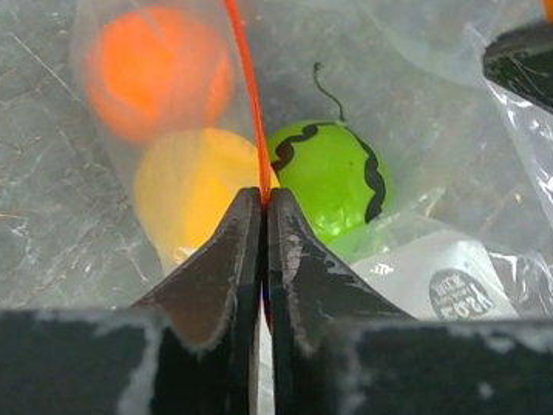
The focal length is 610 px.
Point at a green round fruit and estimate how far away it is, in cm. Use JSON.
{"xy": [323, 162], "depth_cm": 33.5}
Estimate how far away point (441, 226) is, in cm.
40.5
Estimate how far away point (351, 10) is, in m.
0.41
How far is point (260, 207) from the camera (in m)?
0.13
